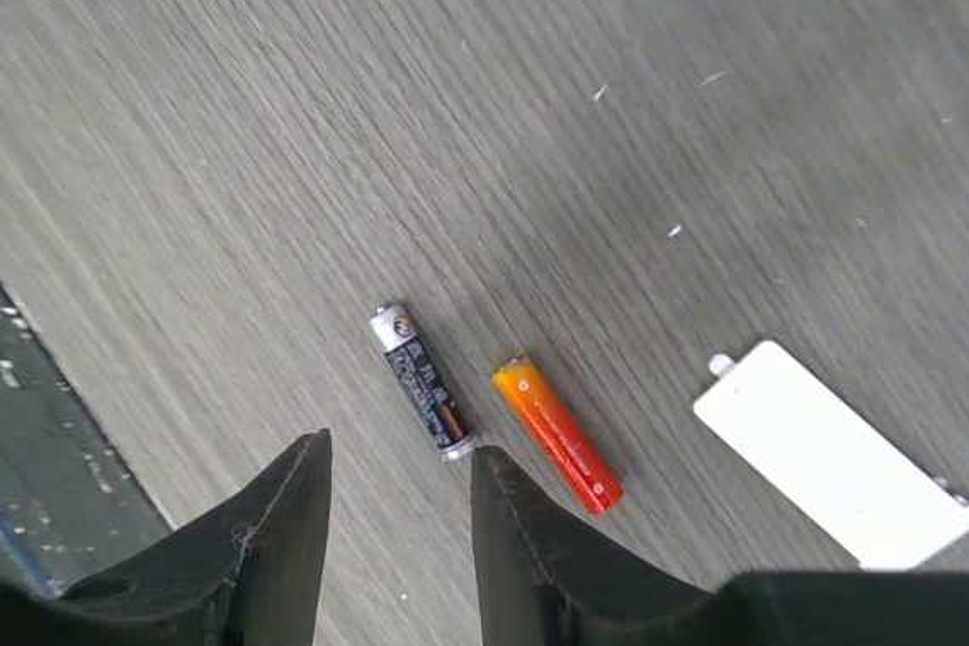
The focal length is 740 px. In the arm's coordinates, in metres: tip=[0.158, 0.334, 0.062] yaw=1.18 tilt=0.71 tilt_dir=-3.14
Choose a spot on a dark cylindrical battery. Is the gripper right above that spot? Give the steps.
Dark cylindrical battery: at (422, 379)
Where the gripper would land: (447, 407)
Gap right in the picture ≈ -0.006 m
Gap up in the picture ≈ 0.006 m
Picture right, in the arm's axes = (cos(yaw), sin(yaw)) = (cos(1.18), sin(1.18)) = (0.381, 0.925)
Picture up, in the arm's axes = (-sin(yaw), cos(yaw)) = (-0.925, 0.381)
Move = gap right × picture right + gap up × picture up = -0.006 × (0.381, 0.925) + 0.006 × (-0.925, 0.381) = (-0.008, -0.003) m
Goal = tip + move = (0.158, 0.334) + (-0.008, -0.003) = (0.150, 0.331) m
Length of the move = √((-0.008)² + (-0.003)²) = 0.009 m
Lined up (within 0.02 m)? 0.009 < 0.02, so yes
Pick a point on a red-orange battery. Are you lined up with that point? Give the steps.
Red-orange battery: at (556, 434)
Where the gripper would land: (447, 407)
Gap right in the picture ≈ 0.028 m
Gap up in the picture ≈ -0.004 m
Picture right, in the arm's axes = (cos(yaw), sin(yaw)) = (cos(1.18), sin(1.18)) = (0.381, 0.925)
Picture up, in the arm's axes = (-sin(yaw), cos(yaw)) = (-0.925, 0.381)
Move = gap right × picture right + gap up × picture up = 0.028 × (0.381, 0.925) + (-0.004) × (-0.925, 0.381) = (0.014, 0.024) m
Goal = tip + move = (0.158, 0.334) + (0.014, 0.024) = (0.172, 0.358) m
Length of the move = √(0.014² + 0.024²) = 0.028 m
Lined up (within 0.02 m)? 0.028 ≥ 0.02, so no
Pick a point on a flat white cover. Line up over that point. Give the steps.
Flat white cover: at (835, 458)
Where the gripper would land: (447, 407)
Gap right in the picture ≈ 0.090 m
Gap up in the picture ≈ -0.006 m
Picture right, in the arm's axes = (cos(yaw), sin(yaw)) = (cos(1.18), sin(1.18)) = (0.381, 0.925)
Picture up, in the arm's axes = (-sin(yaw), cos(yaw)) = (-0.925, 0.381)
Move = gap right × picture right + gap up × picture up = 0.090 × (0.381, 0.925) + (-0.006) × (-0.925, 0.381) = (0.040, 0.081) m
Goal = tip + move = (0.158, 0.334) + (0.040, 0.081) = (0.198, 0.415) m
Length of the move = √(0.040² + 0.081²) = 0.090 m
Already lined up (within 0.02 m)? 0.090 ≥ 0.02, so no
